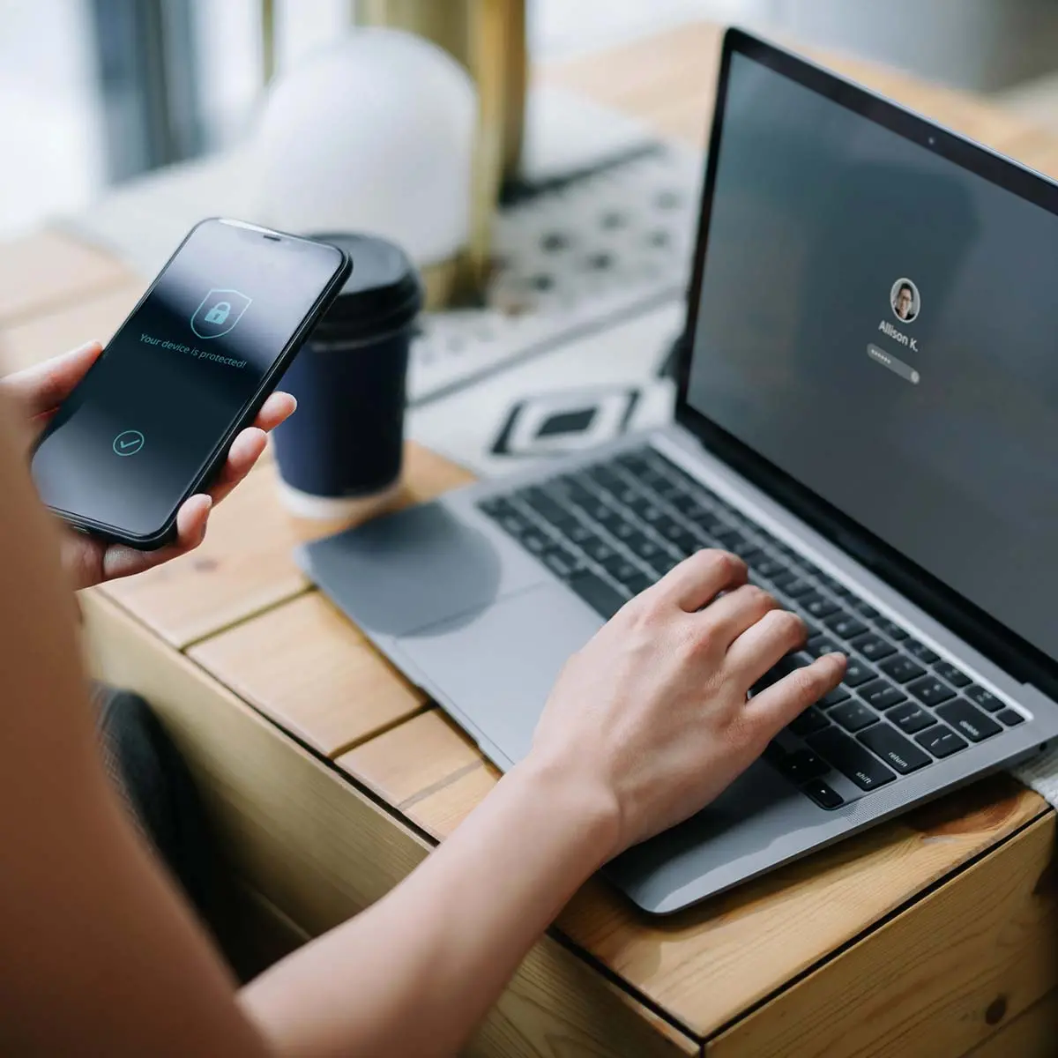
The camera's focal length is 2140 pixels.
distance camera to the dark blue paper cup at pixel <351, 386>: 35.7 in
range offset the laptop keyboard at pixel <681, 520> behind the keyboard key at pixel <851, 758>: 5.1 in
the smartphone at pixel <184, 377> depth: 33.6 in
depth to the black plastic cup lid at pixel <371, 289>: 34.9 in
depth to the surface at <225, 589>: 35.9 in
the surface at <413, 529> observed depth: 36.2 in
the surface at <352, 130> camera depth: 40.5 in
distance camera to the surface at <930, 351>: 32.4 in
